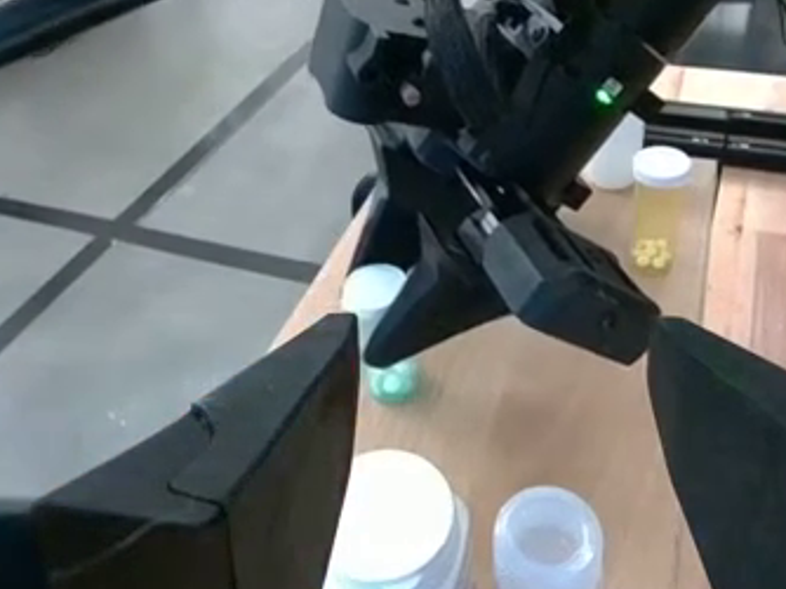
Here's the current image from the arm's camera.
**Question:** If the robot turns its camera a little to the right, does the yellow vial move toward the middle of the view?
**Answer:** yes

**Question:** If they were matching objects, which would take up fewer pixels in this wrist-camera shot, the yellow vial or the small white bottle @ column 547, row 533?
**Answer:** the yellow vial

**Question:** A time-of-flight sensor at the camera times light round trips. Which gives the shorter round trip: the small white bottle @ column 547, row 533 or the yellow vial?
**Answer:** the small white bottle

